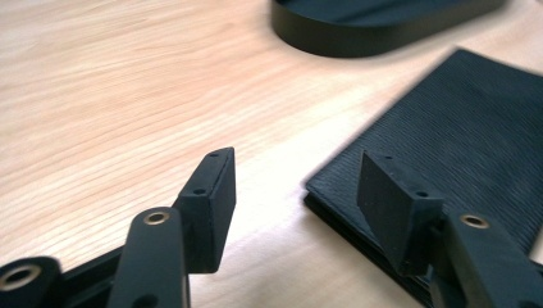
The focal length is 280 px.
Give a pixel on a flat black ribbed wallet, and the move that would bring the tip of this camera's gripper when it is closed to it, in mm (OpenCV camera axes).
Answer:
(461, 148), offset (102, -11, 49)

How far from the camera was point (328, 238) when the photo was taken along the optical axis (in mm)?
142

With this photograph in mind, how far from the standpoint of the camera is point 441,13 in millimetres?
240

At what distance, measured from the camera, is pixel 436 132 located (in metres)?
0.170

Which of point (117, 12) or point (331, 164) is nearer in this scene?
point (331, 164)

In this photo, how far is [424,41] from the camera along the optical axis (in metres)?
0.265

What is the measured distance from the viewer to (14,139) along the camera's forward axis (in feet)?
0.610

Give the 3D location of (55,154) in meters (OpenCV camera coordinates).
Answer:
(-0.139, 0.000, 0.177)

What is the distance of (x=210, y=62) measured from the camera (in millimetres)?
244

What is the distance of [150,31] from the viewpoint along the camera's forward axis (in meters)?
0.281

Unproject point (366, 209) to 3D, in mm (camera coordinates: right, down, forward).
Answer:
(33, 19, 95)

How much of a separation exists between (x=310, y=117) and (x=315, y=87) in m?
0.035

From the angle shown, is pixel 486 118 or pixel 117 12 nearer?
pixel 486 118

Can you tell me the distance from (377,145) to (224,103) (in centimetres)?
11.2

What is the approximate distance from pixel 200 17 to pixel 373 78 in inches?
7.74

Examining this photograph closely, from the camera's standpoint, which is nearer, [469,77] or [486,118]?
[486,118]

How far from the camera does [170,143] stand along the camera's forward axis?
18.4 cm

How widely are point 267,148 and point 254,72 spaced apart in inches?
3.32
